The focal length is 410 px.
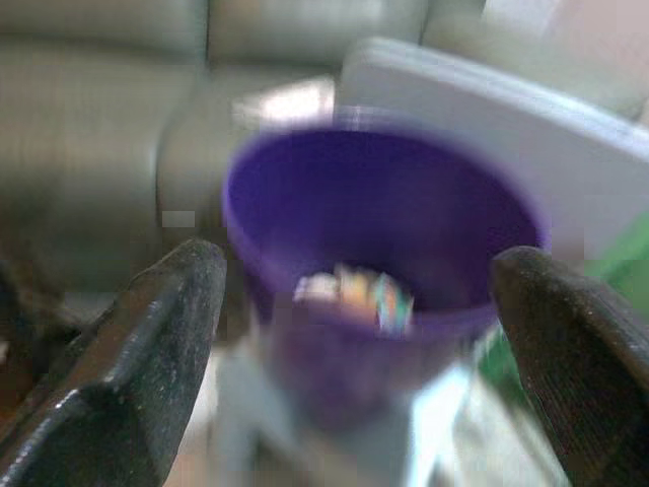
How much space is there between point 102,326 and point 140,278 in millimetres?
14

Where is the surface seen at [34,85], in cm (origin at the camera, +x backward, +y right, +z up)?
(-80.9, -56.6, 29.5)

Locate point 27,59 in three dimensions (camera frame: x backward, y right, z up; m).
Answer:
(-0.878, -0.628, 0.376)

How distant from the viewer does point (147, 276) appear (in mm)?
76

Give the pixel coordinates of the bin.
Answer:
(385, 223)

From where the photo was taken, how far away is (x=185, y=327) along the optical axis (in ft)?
0.248

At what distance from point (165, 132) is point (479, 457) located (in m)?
0.863

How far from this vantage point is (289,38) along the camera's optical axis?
38.79 inches

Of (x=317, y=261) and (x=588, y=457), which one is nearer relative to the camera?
(x=588, y=457)

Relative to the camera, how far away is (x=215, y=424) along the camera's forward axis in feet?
2.259

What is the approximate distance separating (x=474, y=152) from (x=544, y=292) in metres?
0.423

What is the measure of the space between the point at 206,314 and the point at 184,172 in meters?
0.623

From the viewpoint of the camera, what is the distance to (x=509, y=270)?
0.307 feet

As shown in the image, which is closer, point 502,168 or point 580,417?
point 580,417

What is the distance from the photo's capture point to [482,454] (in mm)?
824

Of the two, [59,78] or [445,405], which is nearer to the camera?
[445,405]

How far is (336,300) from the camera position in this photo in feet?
1.772

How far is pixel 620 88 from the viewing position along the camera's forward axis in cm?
80.8
